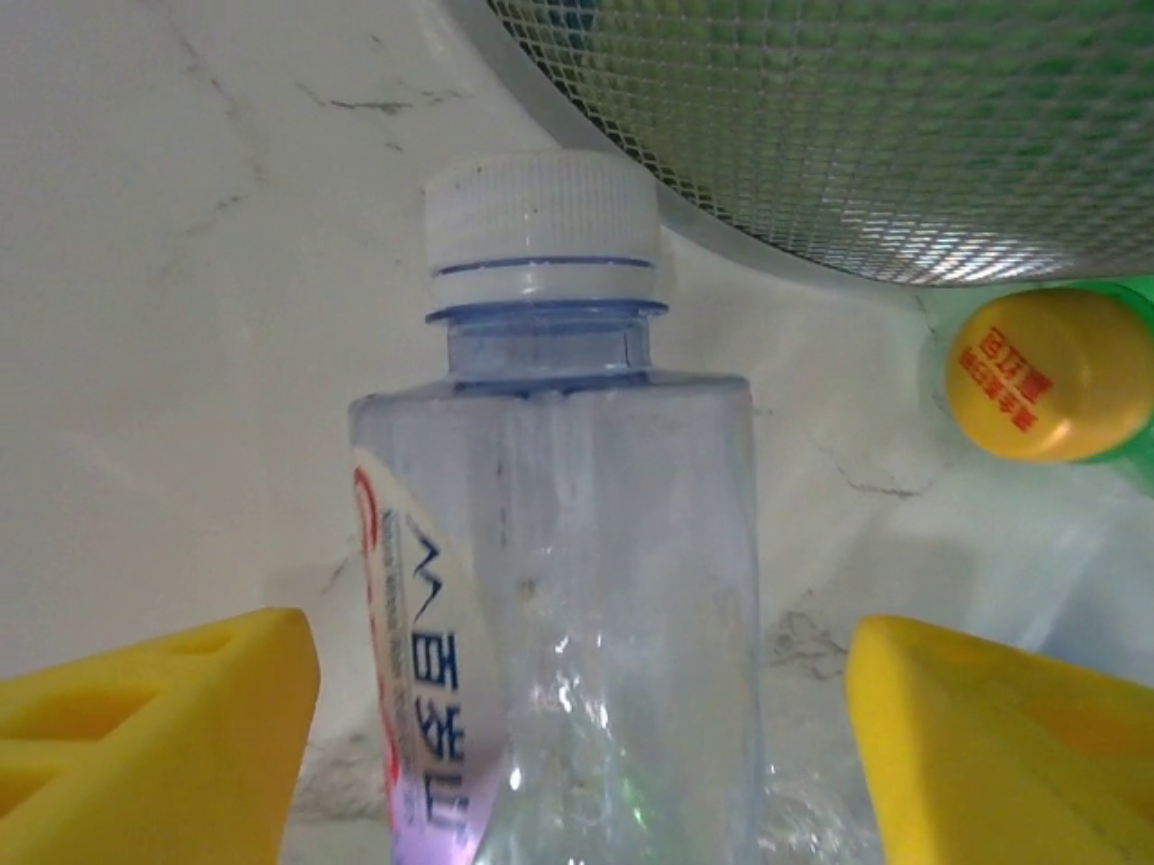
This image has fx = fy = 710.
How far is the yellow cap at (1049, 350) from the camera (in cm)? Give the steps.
Actual size ~ 2.9 cm
Opposite edges: (1049, 289), (1049, 462)
Size in pixels = 462 - 289 = 173 px
Distance = focal length * actual size / size in pixels = 710 * 2.9 / 173 = 11.9 cm
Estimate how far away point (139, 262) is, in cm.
10.7
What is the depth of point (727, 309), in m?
0.138
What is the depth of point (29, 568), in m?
0.106
